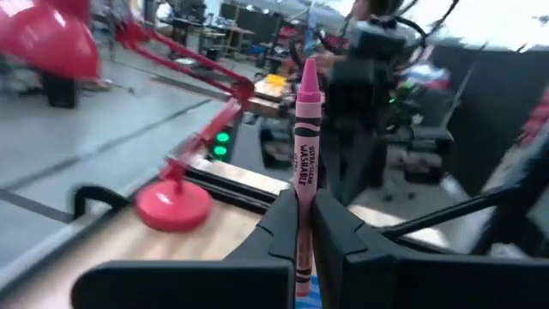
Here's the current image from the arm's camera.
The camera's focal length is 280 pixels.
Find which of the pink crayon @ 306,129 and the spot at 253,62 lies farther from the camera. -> The spot at 253,62 is more distant.
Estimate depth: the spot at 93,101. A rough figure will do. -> That's 3409 mm.
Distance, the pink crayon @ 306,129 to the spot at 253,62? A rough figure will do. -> It's about 5447 mm.
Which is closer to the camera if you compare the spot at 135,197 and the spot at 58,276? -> The spot at 58,276, it seems.
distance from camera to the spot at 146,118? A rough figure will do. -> Close to 3376 mm.
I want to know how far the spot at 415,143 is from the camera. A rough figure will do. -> Roughly 263 mm.
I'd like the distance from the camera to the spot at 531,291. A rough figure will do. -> I'd say 36 mm.
